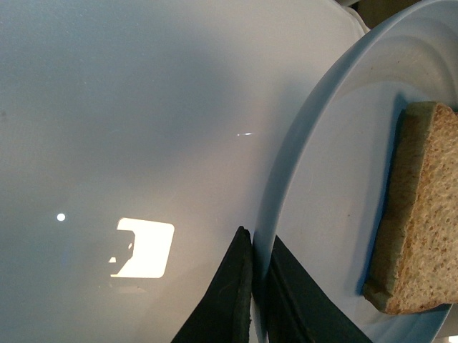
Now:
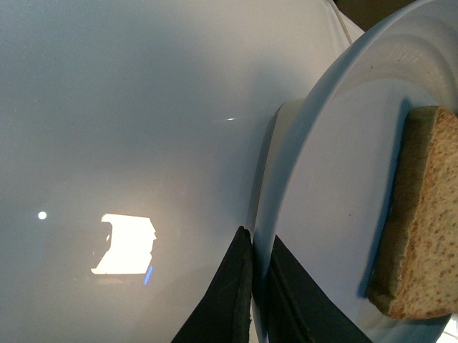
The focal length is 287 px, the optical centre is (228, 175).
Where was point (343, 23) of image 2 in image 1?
hidden
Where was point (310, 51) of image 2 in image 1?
hidden
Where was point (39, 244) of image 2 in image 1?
[57, 247]
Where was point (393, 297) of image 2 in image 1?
moved
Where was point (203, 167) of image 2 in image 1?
[219, 172]
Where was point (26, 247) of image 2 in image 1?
[44, 249]
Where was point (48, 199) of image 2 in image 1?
[67, 201]
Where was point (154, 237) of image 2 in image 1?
[171, 242]
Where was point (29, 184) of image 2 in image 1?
[49, 187]
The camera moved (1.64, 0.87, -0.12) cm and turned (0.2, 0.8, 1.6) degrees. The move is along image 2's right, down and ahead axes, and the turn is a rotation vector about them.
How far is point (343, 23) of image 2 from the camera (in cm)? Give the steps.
Match in image 1: hidden, so can't triangulate
Estimated depth ≈ 52.2 cm
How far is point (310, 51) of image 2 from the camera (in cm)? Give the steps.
Match in image 1: hidden, so can't triangulate
Estimated depth ≈ 49.2 cm
